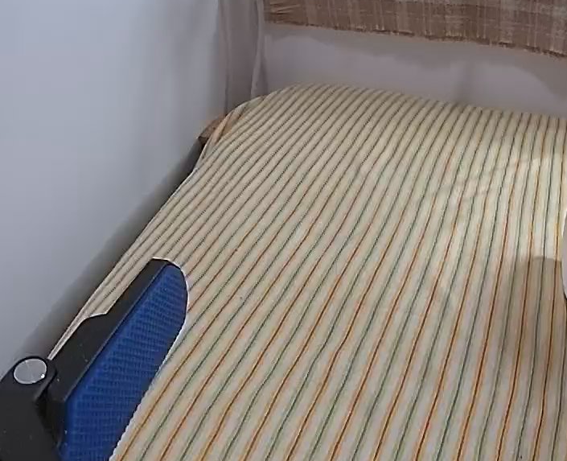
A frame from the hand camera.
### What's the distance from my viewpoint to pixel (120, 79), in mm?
360 millimetres.

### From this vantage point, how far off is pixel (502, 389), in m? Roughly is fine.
About 0.22 metres from the camera.

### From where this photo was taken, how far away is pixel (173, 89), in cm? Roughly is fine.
The camera is 43 centimetres from pixel (173, 89).

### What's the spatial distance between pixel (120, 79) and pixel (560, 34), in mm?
That's roughly 373 millimetres.

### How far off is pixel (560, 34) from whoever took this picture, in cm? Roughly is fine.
Its depth is about 35 centimetres.

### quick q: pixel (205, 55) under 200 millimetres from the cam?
no

